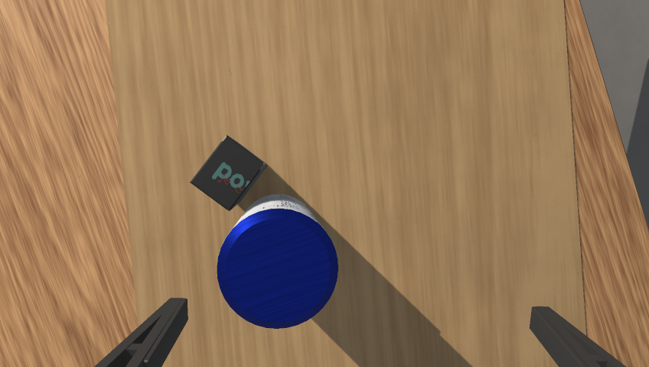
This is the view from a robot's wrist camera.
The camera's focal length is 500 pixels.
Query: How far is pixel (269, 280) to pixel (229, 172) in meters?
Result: 0.071
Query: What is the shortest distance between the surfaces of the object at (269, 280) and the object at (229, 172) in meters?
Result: 0.007
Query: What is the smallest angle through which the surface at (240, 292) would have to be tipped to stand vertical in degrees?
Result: 90
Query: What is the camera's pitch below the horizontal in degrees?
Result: 84
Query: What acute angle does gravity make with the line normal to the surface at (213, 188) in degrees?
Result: 0
